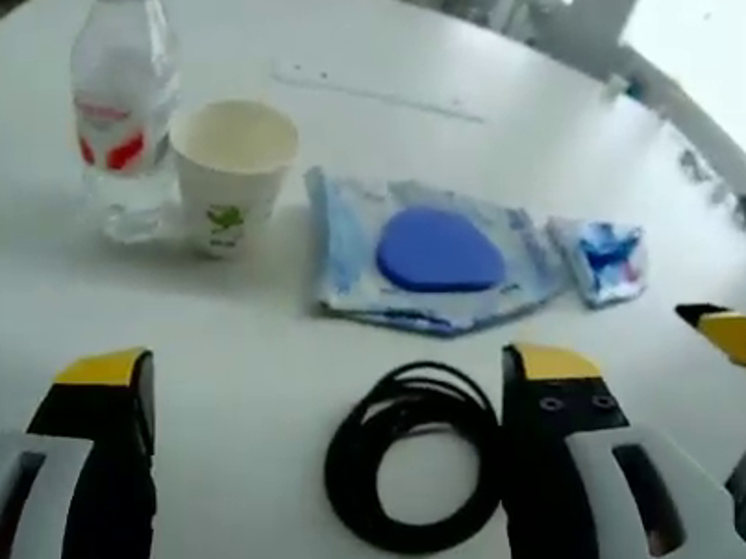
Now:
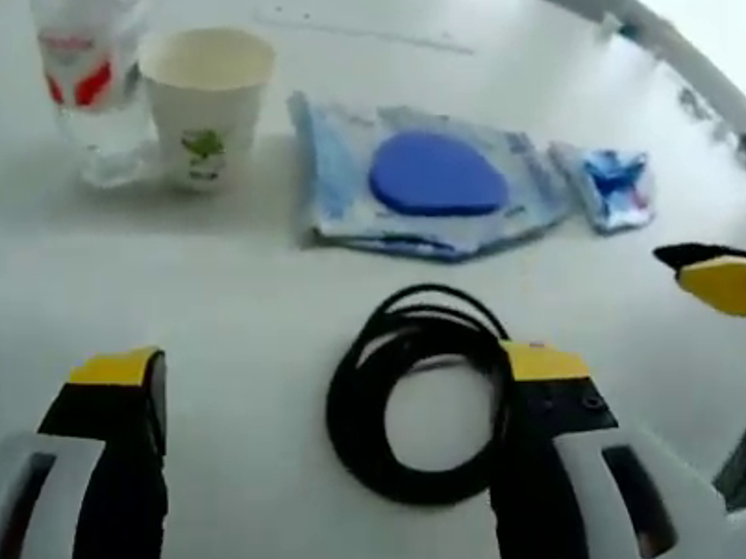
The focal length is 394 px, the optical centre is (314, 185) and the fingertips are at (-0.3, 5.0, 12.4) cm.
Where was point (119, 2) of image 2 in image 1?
[155, 77]
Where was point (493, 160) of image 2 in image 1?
[492, 236]
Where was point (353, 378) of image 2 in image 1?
[351, 440]
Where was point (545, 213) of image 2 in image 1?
[538, 290]
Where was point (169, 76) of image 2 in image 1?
[199, 154]
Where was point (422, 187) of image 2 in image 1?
[425, 264]
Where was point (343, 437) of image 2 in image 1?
[338, 493]
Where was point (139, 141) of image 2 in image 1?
[162, 201]
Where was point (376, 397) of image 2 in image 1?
[370, 458]
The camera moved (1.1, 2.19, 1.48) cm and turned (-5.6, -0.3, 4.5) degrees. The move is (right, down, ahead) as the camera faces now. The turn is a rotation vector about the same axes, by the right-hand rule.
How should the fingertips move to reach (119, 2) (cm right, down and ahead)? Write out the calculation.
In image 1: (155, 77)
Lens distortion: too large to triangulate
Estimated depth ≈ 15.1 cm
Right of the camera ≈ -9.0 cm
Down from the camera ≈ -8.4 cm
From the fingertips = (right, down, depth) − fingertips = (-9.0, -8.4, 15.1) − (-0.3, 5.0, 12.4) = (-8.7, -13.4, 2.7) cm
Would closing now pinch that exact spot? no
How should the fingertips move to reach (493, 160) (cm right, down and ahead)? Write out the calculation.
In image 1: (492, 236)
Lens distortion: too large to triangulate
Estimated depth ≈ 29.7 cm
Right of the camera ≈ 14.6 cm
Down from the camera ≈ -2.1 cm
From the fingertips = (right, down, depth) − fingertips = (14.6, -2.1, 29.7) − (-0.3, 5.0, 12.4) = (14.9, -7.1, 17.3) cm
Would closing now pinch that exact spot? no
